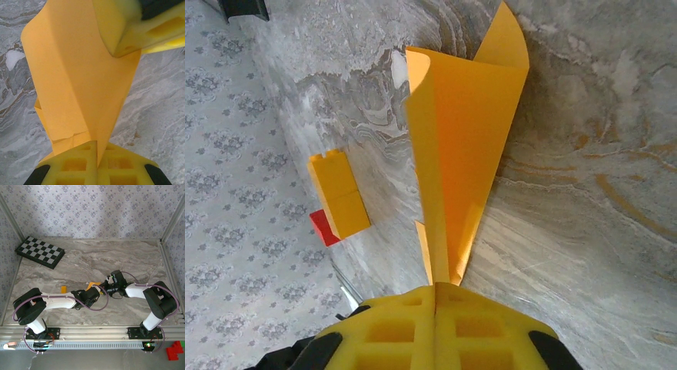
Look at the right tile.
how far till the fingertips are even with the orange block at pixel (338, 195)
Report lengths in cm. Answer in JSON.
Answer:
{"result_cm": 17.9}
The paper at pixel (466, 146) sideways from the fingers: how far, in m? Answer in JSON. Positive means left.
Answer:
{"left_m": -0.011}
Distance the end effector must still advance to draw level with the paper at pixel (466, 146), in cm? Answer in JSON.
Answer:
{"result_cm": 3.1}
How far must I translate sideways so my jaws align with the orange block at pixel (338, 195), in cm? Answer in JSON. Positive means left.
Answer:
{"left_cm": 8.7}
